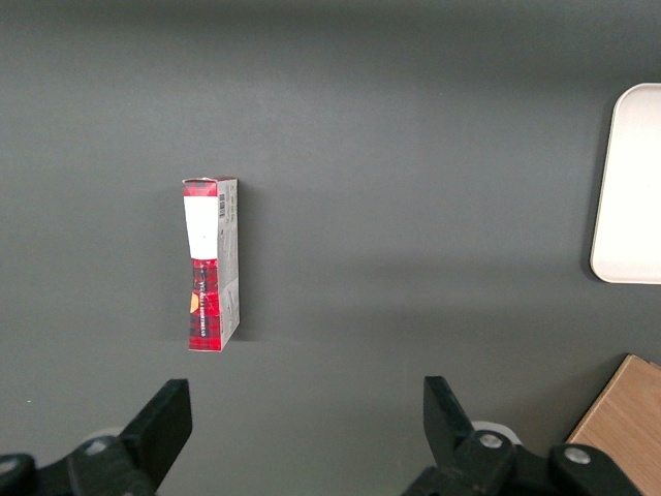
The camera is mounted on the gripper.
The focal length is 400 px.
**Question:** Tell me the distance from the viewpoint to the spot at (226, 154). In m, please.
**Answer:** 0.51 m.

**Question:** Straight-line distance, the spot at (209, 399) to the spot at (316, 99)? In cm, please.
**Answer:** 44 cm.

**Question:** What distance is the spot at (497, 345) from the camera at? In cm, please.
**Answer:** 57 cm.

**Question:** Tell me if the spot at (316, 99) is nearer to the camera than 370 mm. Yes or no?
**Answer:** No.

